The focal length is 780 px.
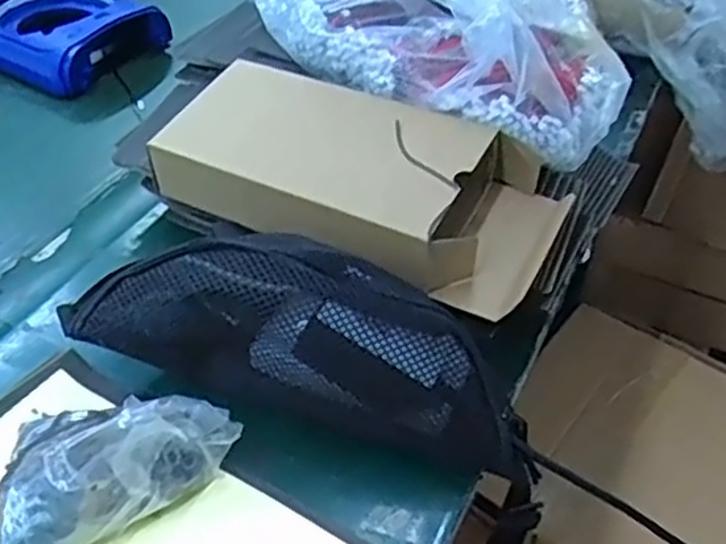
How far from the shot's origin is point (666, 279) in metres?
1.325

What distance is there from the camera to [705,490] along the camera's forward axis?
1037mm

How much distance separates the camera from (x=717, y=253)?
1213 millimetres

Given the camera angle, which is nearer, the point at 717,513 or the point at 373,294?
the point at 373,294

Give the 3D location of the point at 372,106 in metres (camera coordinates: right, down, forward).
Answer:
(0.007, -0.124, 0.581)

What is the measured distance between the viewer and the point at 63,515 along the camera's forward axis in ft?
1.348

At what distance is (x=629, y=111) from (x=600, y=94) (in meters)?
0.223

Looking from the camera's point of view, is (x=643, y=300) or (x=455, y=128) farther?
(x=643, y=300)

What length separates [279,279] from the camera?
18.80 inches

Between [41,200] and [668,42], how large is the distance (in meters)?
0.604

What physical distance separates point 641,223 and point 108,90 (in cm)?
83.2

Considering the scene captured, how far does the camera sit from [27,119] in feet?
2.591

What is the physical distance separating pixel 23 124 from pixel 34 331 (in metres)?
0.314

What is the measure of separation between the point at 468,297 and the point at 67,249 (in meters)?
0.329

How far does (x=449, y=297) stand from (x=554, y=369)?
2.063 feet

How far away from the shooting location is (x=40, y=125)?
2.558 ft

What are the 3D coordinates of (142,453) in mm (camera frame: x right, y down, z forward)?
(-122, 101, 427)

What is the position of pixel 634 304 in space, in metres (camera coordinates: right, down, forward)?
(0.478, 0.058, 1.417)

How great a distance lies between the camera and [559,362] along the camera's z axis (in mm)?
1121

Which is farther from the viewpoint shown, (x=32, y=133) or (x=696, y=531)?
(x=696, y=531)

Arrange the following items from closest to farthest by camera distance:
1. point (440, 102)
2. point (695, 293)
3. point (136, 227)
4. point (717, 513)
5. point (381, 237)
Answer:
point (381, 237)
point (440, 102)
point (136, 227)
point (717, 513)
point (695, 293)

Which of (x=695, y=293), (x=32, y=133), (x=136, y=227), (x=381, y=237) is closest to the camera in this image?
(x=381, y=237)

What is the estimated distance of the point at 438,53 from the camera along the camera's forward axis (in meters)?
0.590
